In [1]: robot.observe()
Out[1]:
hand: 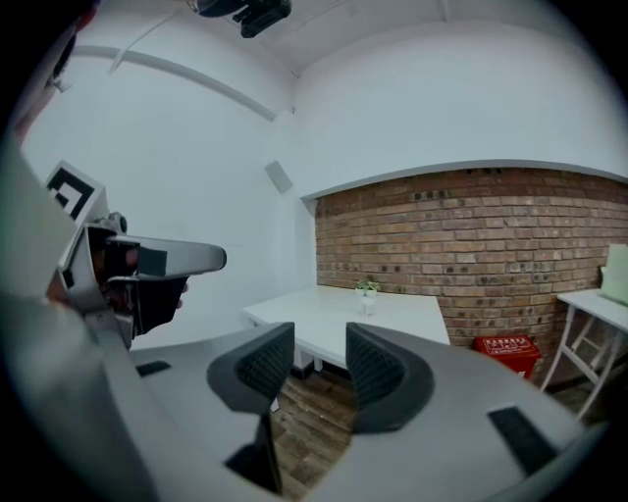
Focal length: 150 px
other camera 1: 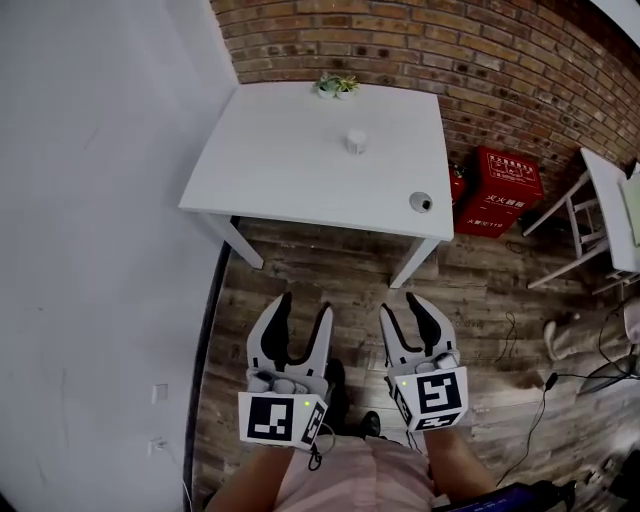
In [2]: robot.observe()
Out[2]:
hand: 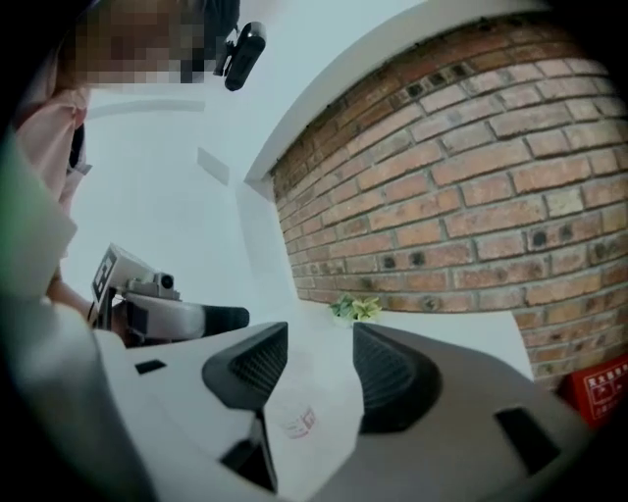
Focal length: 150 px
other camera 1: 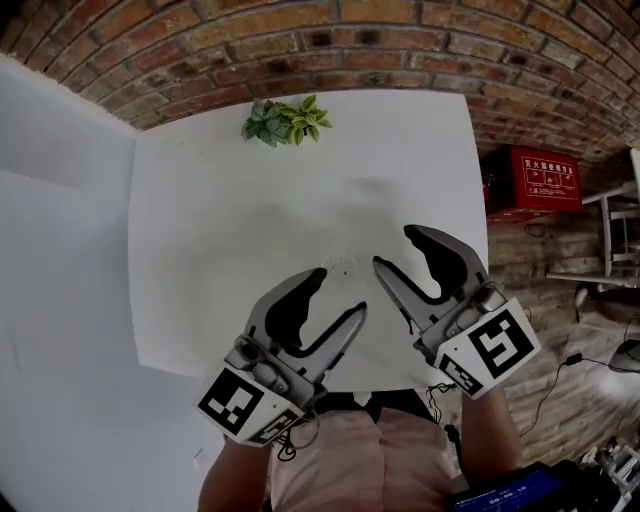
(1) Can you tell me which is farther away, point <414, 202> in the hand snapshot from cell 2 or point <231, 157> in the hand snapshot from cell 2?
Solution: Point <231, 157> in the hand snapshot from cell 2 is further away.
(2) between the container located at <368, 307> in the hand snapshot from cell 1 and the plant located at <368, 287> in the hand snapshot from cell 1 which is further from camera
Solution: I'd go with the plant.
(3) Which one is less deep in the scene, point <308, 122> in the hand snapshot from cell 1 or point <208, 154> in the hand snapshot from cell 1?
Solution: Point <208, 154> in the hand snapshot from cell 1 is closer to the camera.
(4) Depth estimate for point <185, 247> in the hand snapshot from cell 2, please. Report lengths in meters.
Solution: Close to 0.578 m.
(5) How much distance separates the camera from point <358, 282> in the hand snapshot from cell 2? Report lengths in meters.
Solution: Roughly 0.470 m.
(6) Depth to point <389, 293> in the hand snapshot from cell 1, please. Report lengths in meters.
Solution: Roughly 0.812 m.
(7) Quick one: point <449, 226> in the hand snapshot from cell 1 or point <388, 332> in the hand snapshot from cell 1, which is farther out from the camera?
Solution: Looks like point <449, 226> in the hand snapshot from cell 1.
